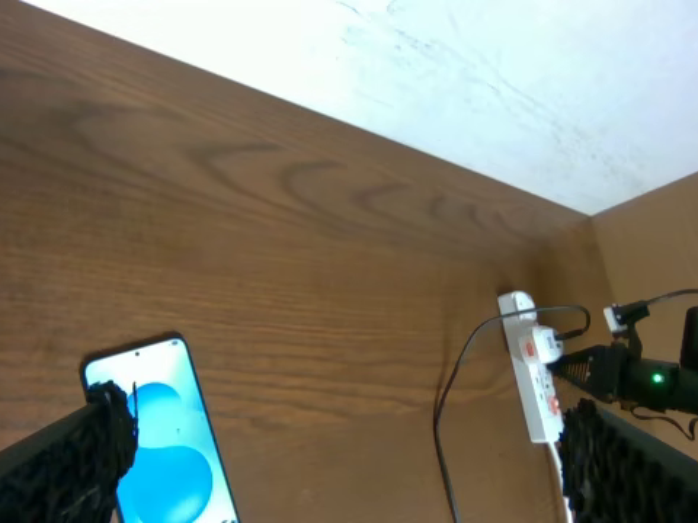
Tell me the distance from the camera to the spot at (372,426). A rough figure will do. Spell it out. Answer: Forty-seven centimetres.
Distance of the spot at (410,339) from the lens? A rough figure will do. Spell it out. Answer: Fifty-four centimetres.
What's the camera depth reading for the spot at (169,238)? A rough figure will do. Spell it out. Answer: Forty centimetres.
How far into the scene is the spot at (252,254), counting from the camera? A rough figure will do. Spell it out. Answer: Forty-four centimetres.
depth from camera for the spot at (404,289)
A rough figure will do. Spell it out. Answer: Fifty-six centimetres.
From this vantage point, how far off is the spot at (518,378)? A rough figure will do. Spell it out. Answer: Sixty-five centimetres.
Camera-to-spot at (585,106) range? A rough figure will do. Spell it out. Answer: Sixty-four centimetres.
